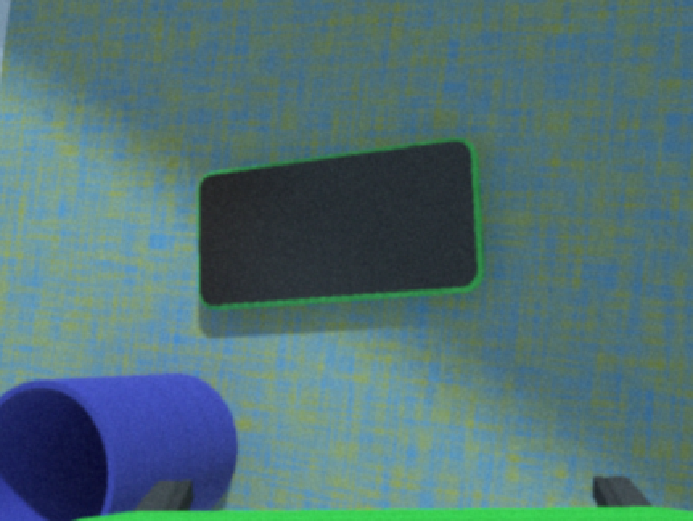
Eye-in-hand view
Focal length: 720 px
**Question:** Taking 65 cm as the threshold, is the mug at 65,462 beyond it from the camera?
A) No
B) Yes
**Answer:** A)

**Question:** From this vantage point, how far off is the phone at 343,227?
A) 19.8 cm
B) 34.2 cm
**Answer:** B)

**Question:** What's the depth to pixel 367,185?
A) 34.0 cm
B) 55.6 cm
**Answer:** A)

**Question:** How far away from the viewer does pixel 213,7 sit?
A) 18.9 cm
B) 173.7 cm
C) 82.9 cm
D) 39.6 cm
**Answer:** D)

